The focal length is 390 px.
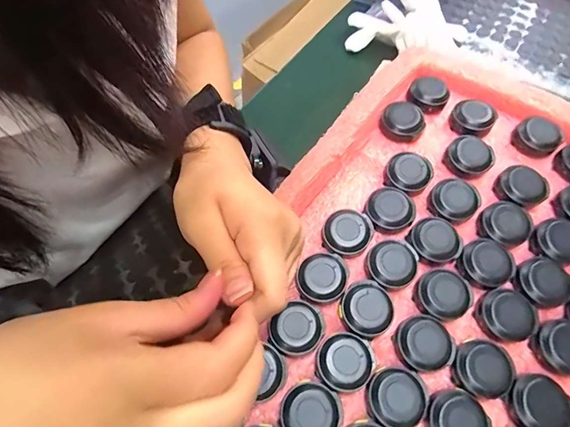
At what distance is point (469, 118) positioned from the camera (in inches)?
10.59

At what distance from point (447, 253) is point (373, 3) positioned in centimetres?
31.7

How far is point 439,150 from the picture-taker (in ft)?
0.901

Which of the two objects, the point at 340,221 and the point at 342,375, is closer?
the point at 342,375

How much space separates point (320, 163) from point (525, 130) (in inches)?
5.71

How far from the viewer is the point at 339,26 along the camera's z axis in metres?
0.417

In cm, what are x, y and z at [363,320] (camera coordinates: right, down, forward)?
(4.3, 5.8, 20.9)

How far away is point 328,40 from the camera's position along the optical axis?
412 millimetres

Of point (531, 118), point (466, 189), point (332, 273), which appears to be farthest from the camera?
point (531, 118)

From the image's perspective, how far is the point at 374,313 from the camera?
0.209 meters

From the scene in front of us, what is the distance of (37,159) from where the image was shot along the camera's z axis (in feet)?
0.567

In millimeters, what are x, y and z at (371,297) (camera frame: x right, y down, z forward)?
(48, 47, 213)

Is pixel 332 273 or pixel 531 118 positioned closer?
pixel 332 273

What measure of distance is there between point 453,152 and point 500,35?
0.241 m

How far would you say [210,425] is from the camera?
0.438ft

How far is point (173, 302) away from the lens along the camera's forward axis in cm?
16.3

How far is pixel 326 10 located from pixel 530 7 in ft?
3.835

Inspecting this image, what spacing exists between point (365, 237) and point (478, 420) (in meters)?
0.109

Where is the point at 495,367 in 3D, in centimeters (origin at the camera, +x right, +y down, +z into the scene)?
(10.9, 8.0, 19.8)

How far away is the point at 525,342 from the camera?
21.6 cm

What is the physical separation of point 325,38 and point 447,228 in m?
0.272

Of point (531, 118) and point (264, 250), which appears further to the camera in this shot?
point (531, 118)

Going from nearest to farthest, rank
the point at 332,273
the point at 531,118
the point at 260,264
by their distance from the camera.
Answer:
the point at 260,264
the point at 332,273
the point at 531,118
